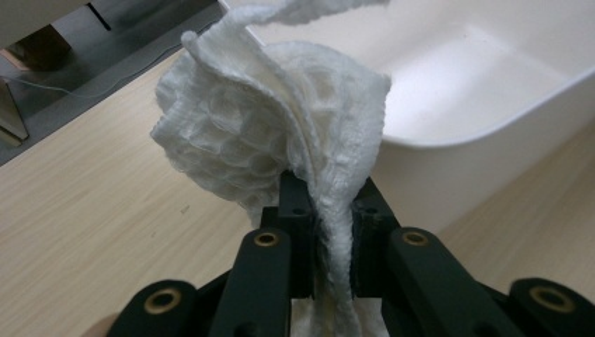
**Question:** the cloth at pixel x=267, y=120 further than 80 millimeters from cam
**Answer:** yes

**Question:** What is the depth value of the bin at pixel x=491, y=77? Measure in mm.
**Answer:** It's about 283 millimeters away.

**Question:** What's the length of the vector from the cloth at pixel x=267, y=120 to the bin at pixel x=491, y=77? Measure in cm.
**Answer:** Just about 27.7 centimeters.

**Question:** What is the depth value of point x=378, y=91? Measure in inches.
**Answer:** 3.4 inches, roughly.

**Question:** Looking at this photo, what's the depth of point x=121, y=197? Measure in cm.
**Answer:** 28.6 centimeters.

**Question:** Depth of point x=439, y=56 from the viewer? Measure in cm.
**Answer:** It's about 30.4 centimeters away.

